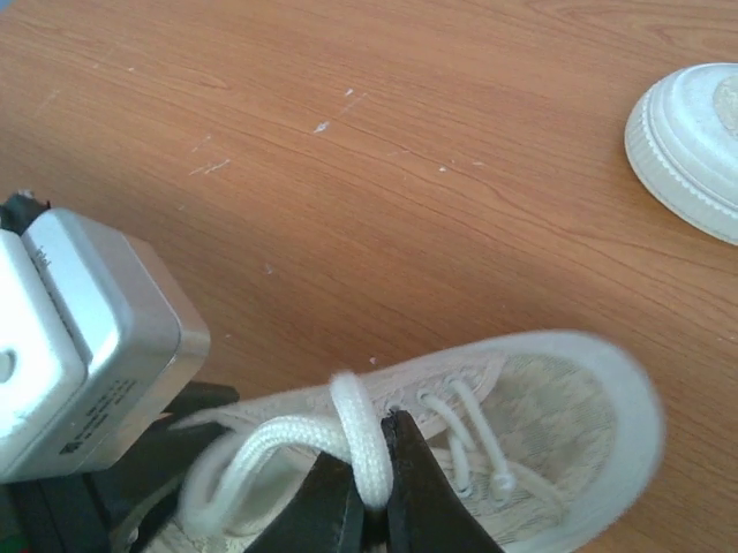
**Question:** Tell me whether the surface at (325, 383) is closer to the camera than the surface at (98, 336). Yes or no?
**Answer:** no

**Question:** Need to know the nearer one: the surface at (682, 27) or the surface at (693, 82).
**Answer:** the surface at (693, 82)

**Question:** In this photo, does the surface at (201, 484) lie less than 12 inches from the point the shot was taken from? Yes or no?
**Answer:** yes

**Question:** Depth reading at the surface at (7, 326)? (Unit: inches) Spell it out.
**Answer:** three inches

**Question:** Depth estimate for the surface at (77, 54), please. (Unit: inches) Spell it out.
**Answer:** seventeen inches

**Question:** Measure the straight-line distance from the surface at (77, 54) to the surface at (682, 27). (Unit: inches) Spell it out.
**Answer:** twenty-one inches

